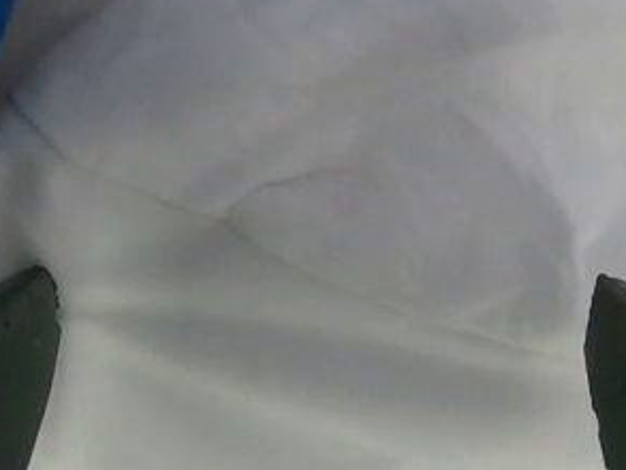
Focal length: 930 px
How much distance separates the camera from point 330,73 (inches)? 5.9 inches, roughly.
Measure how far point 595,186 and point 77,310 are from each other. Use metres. Around 0.093 metres.
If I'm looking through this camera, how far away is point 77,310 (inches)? Somewhere near 6.1 inches.
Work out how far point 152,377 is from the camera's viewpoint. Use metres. Depth: 0.161 metres.
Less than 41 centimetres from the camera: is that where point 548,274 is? Yes
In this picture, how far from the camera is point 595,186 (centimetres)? Roughly 16.4 centimetres.
